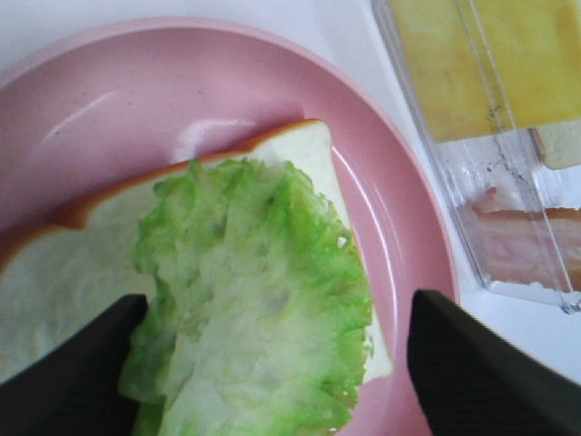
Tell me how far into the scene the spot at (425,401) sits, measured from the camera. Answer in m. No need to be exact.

0.11

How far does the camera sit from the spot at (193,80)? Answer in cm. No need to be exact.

17

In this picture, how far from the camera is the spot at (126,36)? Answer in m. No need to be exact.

0.14

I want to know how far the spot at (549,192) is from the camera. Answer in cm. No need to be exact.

34

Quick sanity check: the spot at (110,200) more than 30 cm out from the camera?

No

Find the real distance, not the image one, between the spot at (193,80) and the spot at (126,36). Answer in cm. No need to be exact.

3

